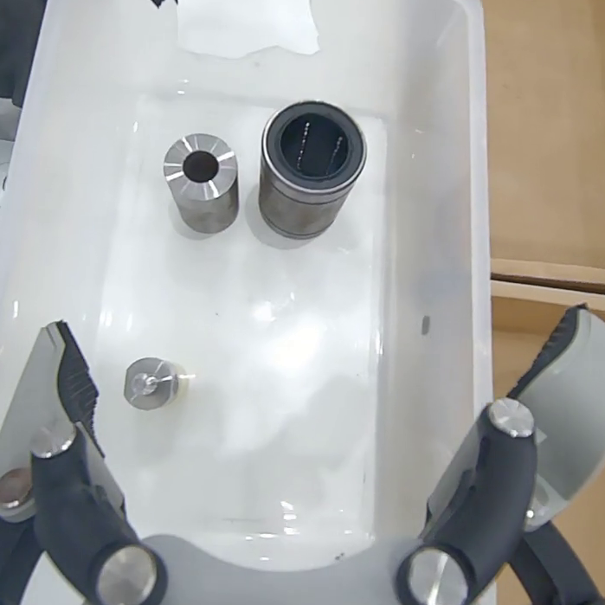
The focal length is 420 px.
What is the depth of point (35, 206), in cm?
16.5
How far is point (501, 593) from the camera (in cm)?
23.5
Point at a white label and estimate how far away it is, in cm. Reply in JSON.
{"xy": [245, 20], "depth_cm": 21.7}
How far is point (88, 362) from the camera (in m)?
0.238
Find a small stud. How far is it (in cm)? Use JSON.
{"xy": [151, 385], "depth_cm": 19.6}
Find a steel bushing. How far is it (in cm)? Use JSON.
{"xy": [200, 180], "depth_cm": 22.5}
